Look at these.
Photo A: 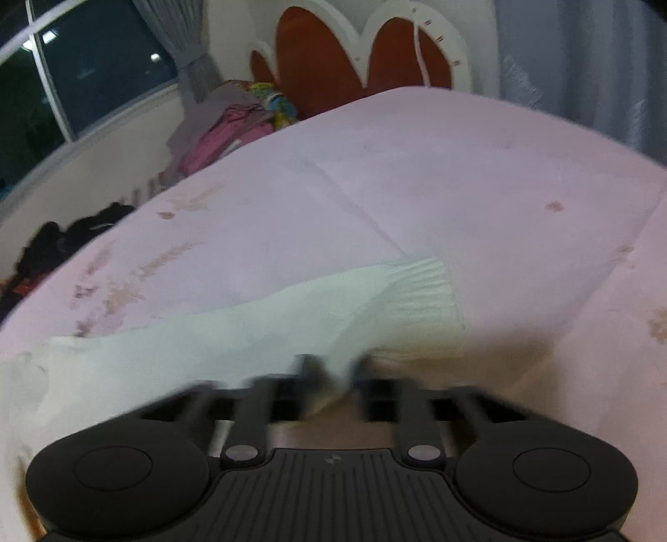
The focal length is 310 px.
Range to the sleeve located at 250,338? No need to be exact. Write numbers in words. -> two hundred millimetres
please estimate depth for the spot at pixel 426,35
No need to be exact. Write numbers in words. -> five hundred fourteen millimetres
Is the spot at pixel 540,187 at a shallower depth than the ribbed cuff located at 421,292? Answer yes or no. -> no
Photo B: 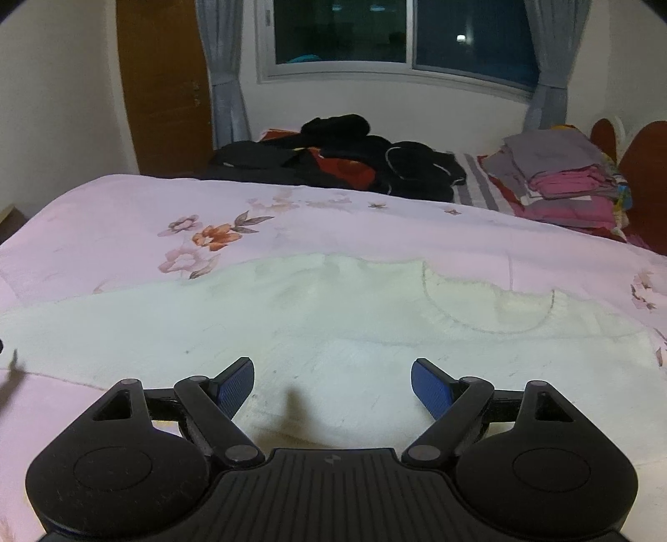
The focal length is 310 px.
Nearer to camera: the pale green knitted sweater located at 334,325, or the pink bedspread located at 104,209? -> the pale green knitted sweater
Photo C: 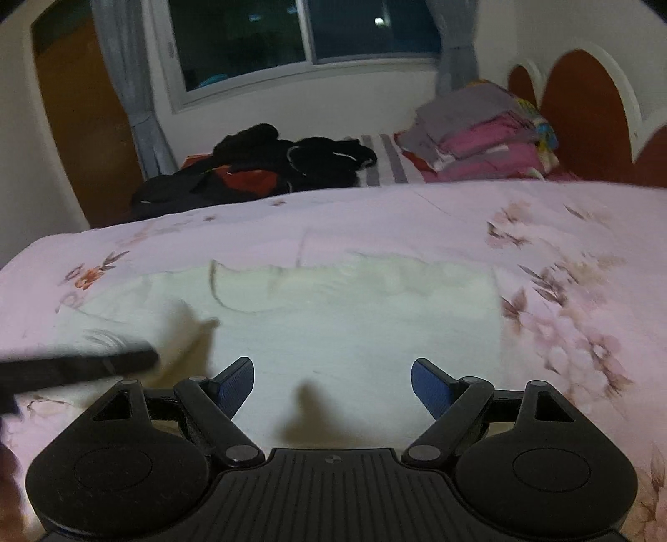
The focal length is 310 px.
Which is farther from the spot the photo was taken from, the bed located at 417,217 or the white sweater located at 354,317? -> the bed
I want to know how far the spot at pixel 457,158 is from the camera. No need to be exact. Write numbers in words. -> one thousand fifty-seven millimetres
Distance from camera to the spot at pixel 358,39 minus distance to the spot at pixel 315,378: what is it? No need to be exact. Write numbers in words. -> one thousand one hundred twenty-five millimetres
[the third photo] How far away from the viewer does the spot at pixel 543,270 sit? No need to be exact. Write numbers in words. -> two hundred sixty-five millimetres
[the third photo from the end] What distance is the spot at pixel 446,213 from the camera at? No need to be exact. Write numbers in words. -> two hundred forty-five millimetres
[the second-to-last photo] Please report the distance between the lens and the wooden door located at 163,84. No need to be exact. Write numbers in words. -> one thousand five hundred sixty-two millimetres
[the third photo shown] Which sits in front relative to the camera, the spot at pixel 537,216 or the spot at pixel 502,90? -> the spot at pixel 537,216
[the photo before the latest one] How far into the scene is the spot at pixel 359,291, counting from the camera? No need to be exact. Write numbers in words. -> two hundred seventy-five millimetres
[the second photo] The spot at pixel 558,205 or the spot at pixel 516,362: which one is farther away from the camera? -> the spot at pixel 558,205
